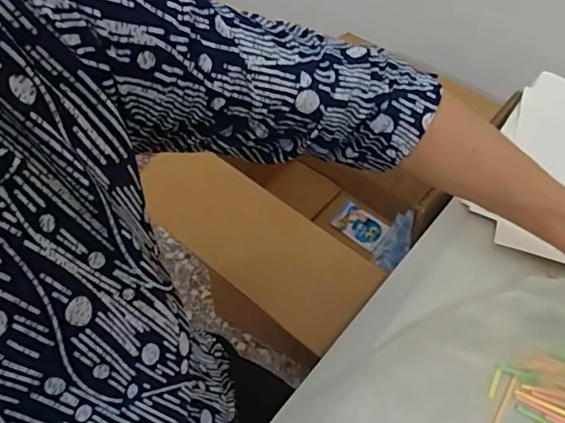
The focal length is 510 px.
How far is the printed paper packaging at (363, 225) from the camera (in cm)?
96.7
